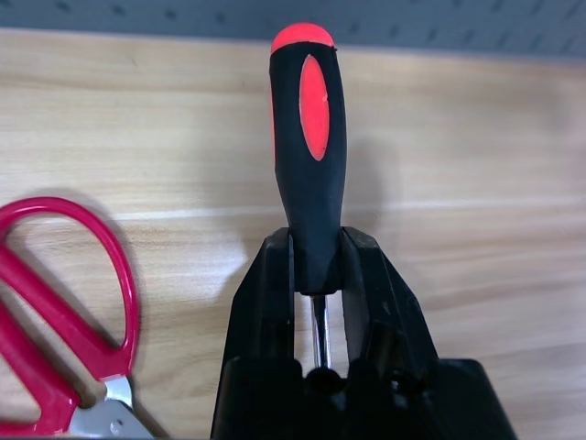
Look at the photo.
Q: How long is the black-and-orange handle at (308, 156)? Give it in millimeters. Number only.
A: 90
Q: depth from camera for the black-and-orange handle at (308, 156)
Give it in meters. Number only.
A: 0.117
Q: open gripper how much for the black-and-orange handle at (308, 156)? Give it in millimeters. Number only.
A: 24
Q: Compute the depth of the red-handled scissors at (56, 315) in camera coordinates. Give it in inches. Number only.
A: 5.8
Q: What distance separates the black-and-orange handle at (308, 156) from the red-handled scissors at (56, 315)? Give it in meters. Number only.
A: 0.122
